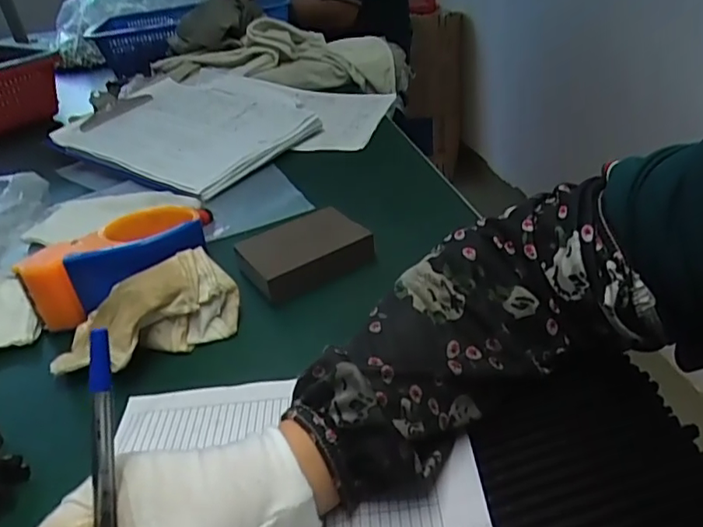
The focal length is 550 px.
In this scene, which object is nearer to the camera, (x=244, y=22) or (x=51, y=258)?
(x=51, y=258)

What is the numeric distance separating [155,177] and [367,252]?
0.316 meters

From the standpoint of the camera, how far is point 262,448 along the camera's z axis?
0.240 metres

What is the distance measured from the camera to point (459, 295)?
0.290 meters

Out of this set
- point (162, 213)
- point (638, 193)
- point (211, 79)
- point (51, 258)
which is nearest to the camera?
point (638, 193)

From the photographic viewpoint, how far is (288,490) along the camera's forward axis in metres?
0.227

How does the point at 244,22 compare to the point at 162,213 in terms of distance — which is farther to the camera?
the point at 244,22

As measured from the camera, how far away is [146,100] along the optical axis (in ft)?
2.737

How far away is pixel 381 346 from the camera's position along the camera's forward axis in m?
0.277

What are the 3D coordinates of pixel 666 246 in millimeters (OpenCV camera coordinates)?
(138, -7, 243)

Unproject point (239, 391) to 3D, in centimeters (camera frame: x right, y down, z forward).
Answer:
(-7.1, 8.1, 35.2)

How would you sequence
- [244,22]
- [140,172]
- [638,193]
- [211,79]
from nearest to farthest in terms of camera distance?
[638,193] → [140,172] → [211,79] → [244,22]

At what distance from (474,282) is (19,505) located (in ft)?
0.914

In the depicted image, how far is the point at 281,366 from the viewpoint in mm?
420

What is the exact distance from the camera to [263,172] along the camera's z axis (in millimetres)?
652

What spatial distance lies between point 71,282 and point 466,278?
0.289 m

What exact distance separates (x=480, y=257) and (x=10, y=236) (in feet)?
1.753

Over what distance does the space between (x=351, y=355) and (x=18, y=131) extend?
909 millimetres

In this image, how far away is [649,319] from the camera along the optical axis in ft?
0.875

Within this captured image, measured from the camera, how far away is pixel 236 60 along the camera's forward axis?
37.34 inches

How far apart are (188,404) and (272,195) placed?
0.286 m

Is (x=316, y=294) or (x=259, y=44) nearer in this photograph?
(x=316, y=294)

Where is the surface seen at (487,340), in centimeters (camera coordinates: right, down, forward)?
(7.0, 3.9, 28.4)
